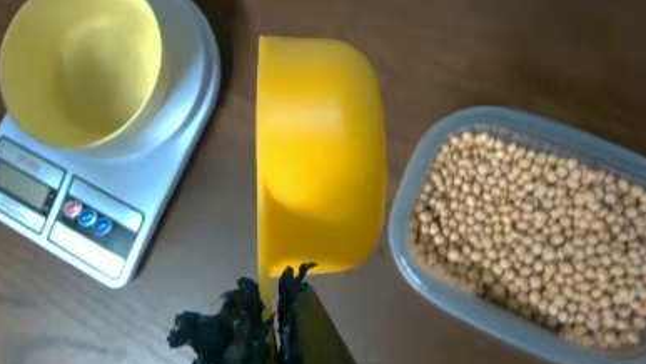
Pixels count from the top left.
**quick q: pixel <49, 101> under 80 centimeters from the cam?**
Yes

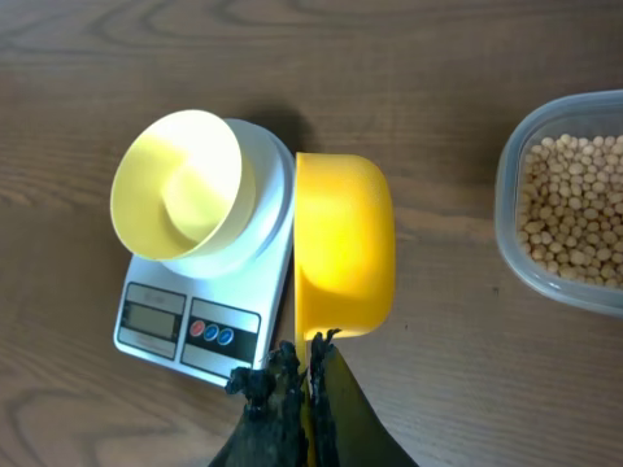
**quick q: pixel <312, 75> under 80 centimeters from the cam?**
Yes

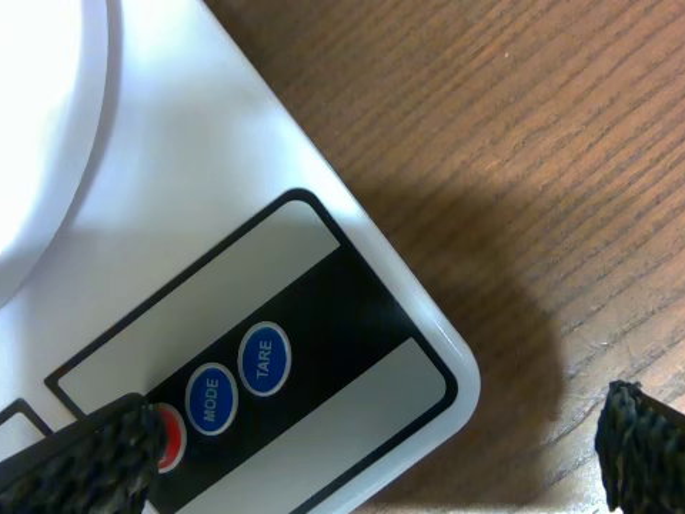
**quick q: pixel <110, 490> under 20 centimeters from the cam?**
Yes

